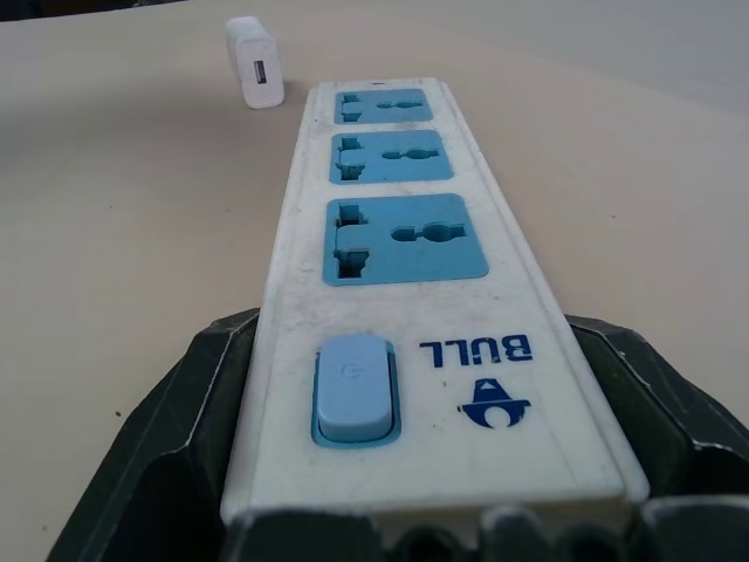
Q1. To bring the power strip @ (423, 389) to the white charger @ (253, 53), should the robot move it toward the left or the right side of the image?
A1. left

Q2. The white charger @ (253, 53) stays put; to reach it, must the power strip @ (423, 389) move farther from the camera or closer to it?
A2. farther

Q3. Is the white charger @ (253, 53) located up or down from the switch @ (355, 392), as seen in the picture?
A3. up

Q4. For the white charger @ (253, 53) to reach the switch @ (355, 392), which depth direction relative to the camera is needed: farther or closer?
A4. closer

Q5. Within the camera frame, is the power strip @ (423, 389) situated up or down from the white charger @ (253, 53)?
A5. down

